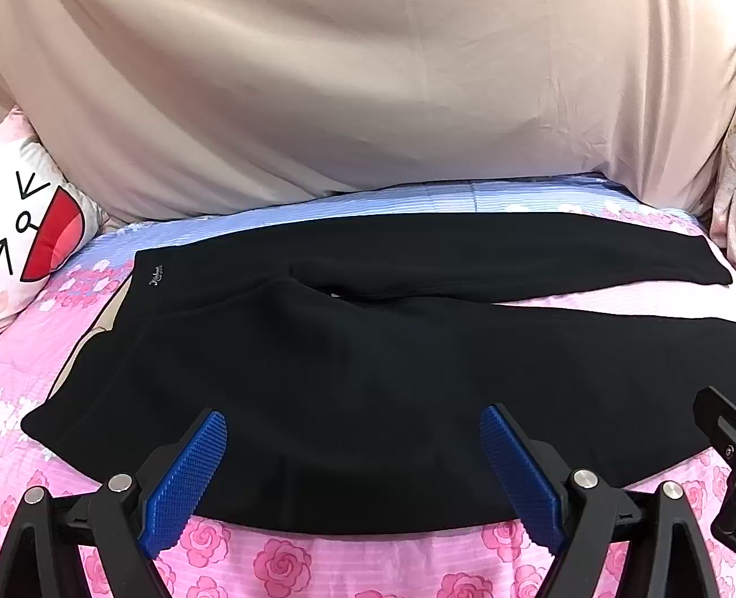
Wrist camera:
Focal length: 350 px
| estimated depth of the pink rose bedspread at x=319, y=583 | 14.8 centimetres |
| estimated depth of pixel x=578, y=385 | 23.3 centimetres |
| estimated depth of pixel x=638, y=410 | 20.6 centimetres |
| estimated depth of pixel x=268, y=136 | 41.8 centimetres |
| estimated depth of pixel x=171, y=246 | 49.0 centimetres |
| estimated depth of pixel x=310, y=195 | 53.0 centimetres |
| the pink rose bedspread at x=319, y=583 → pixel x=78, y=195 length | 72.4 centimetres |
